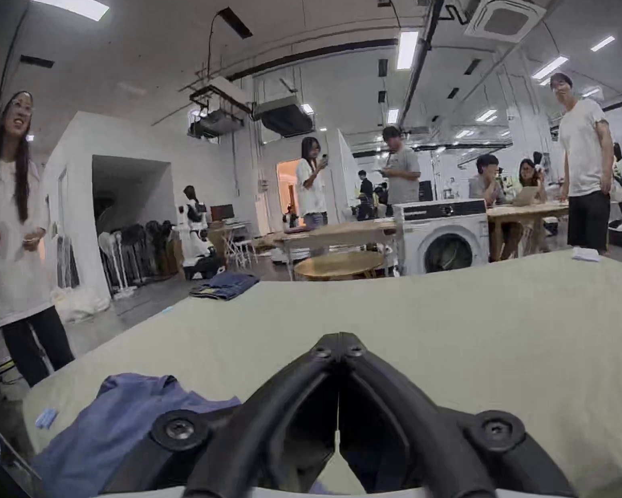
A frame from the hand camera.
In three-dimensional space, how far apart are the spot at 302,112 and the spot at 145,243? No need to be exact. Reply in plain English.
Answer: The distance separating the spot at 302,112 and the spot at 145,243 is roughly 15 feet.
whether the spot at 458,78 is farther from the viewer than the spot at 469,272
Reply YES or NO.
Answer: YES
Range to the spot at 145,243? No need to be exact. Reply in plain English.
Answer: The distance from the camera to the spot at 145,243 comes out to 13 feet.
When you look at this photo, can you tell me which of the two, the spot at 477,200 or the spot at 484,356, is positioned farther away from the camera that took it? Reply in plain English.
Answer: In terms of distance to the camera, between the spot at 477,200 and the spot at 484,356 the larger belongs to the spot at 477,200.
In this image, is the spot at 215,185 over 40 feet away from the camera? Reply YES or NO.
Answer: NO
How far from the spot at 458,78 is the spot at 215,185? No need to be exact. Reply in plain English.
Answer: The estimated distance from the spot at 458,78 to the spot at 215,185 is 29 feet.
